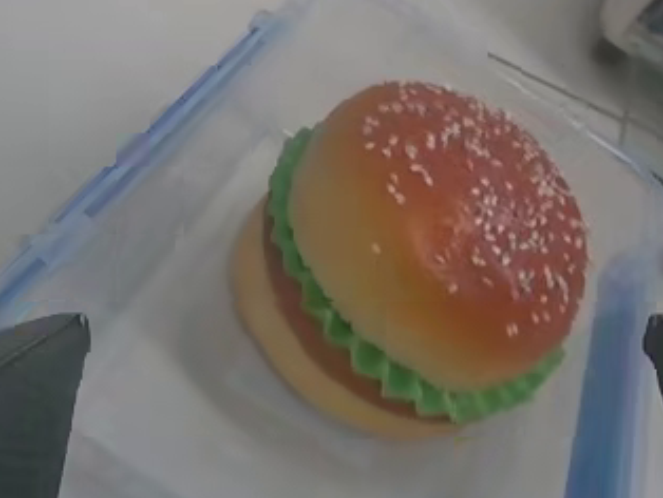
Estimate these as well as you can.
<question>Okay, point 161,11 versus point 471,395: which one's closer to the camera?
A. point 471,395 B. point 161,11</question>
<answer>A. point 471,395</answer>
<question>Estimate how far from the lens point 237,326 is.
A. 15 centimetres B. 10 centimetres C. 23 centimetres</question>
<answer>C. 23 centimetres</answer>
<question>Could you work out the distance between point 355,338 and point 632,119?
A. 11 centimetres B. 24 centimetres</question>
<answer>B. 24 centimetres</answer>
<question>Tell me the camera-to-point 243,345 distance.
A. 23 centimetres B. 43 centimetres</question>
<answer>A. 23 centimetres</answer>
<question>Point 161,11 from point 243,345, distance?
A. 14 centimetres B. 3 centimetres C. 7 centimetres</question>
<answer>A. 14 centimetres</answer>
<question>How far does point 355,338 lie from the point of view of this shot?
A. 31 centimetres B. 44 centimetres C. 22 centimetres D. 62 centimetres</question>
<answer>C. 22 centimetres</answer>
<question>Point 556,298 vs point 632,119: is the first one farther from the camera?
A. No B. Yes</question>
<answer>A. No</answer>
